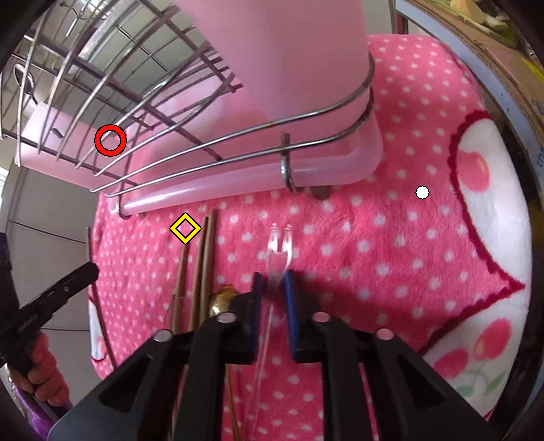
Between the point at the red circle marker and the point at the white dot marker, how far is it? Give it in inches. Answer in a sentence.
The actual distance between the point at the white dot marker and the point at the red circle marker is close to 10.6 inches.
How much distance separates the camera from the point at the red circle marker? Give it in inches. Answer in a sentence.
The depth at the point at the red circle marker is 6.0 inches.
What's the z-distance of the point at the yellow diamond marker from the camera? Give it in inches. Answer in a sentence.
The point at the yellow diamond marker appears at a camera distance of 6.7 inches.
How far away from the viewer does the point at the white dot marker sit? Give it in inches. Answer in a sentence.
Measured from the camera, the point at the white dot marker is 4.1 inches away.
